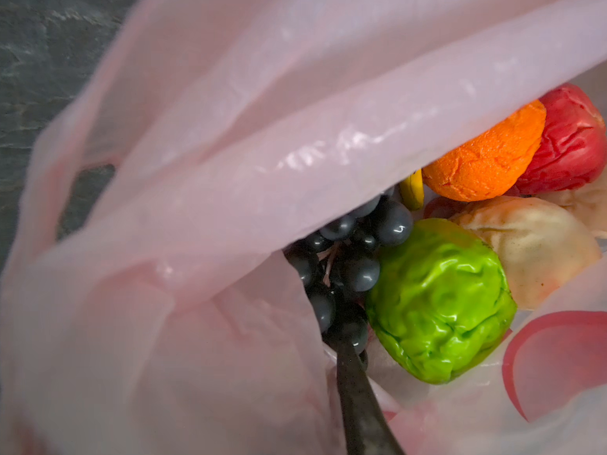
* **point [45, 74] observed depth (centimetres):** 11.5
* **the green lumpy ball at [438, 300] depth estimate (centimetres):** 10.5
* **point [485, 284]-point [470, 159] closer to camera:** point [485, 284]
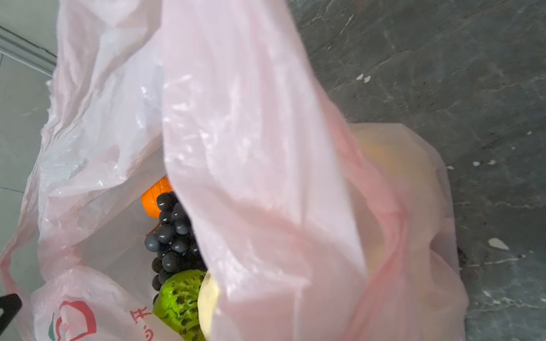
* **point [477, 329] observed depth (centimetres):** 16.4
* **the green lumpy ball at [183, 300] depth estimate (centimetres):** 22.9
* **point [485, 321]-point [26, 134] closer to camera:** point [485, 321]
